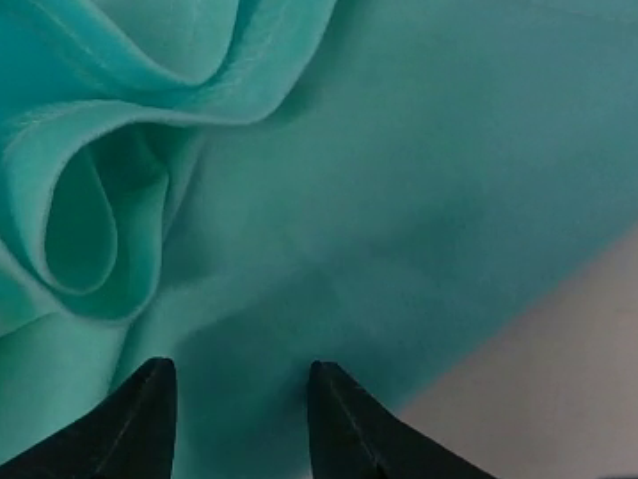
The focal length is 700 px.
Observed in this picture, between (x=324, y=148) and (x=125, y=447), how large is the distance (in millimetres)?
81

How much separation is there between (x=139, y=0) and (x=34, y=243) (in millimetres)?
63

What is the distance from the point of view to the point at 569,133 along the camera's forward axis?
5.91 inches

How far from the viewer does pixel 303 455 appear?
6.19 inches

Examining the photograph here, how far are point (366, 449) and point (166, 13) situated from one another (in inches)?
3.87

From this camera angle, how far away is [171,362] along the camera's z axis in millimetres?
146

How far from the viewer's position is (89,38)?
0.403ft

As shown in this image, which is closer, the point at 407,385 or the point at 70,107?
the point at 70,107

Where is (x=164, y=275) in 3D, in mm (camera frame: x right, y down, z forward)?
(-34, 8, 149)

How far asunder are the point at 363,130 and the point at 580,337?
2.52 inches

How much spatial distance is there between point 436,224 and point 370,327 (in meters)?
0.026

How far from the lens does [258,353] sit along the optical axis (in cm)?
15.2

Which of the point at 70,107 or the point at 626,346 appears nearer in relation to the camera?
the point at 70,107

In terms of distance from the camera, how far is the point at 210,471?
155mm

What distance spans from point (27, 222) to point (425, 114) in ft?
0.274

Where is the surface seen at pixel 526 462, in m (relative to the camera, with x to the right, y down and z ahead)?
(0.046, 0.049, 0.156)

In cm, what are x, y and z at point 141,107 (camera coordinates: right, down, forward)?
(-3.2, -2.4, 12.3)

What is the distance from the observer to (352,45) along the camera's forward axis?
14.7cm

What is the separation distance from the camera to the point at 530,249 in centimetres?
15.2

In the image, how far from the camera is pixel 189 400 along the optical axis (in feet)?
0.503
